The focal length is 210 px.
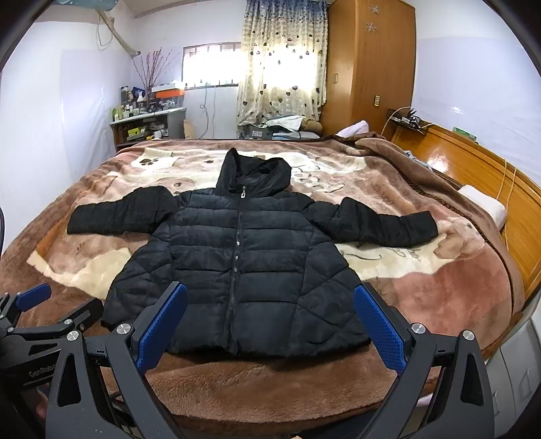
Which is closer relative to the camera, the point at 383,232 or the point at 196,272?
the point at 196,272

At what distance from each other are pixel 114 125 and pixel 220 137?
46.09 inches

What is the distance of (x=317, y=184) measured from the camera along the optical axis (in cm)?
81.2

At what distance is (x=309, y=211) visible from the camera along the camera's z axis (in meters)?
0.589

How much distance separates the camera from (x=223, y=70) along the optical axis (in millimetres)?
1631

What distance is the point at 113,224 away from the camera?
479 millimetres

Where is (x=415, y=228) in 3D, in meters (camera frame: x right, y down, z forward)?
(0.455, 0.003, 0.530)

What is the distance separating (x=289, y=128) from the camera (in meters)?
1.747

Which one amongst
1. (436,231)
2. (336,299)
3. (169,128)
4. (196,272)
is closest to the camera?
(336,299)

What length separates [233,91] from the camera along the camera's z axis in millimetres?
1755

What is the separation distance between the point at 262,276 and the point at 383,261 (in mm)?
315

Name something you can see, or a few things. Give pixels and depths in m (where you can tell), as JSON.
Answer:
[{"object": "wardrobe", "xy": [368, 68], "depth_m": 1.001}, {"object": "white pillow", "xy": [483, 206]}, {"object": "black hooded puffer jacket", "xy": [243, 263], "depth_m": 0.423}, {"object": "wooden headboard", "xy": [490, 188]}]

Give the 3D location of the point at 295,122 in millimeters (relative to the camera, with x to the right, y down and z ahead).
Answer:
(244, -977, 1748)

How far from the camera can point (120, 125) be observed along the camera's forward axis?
4.922 ft

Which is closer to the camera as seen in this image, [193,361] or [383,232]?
[193,361]

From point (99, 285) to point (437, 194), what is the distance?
1146 mm

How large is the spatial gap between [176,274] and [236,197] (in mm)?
320

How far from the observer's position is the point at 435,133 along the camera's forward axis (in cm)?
87.8
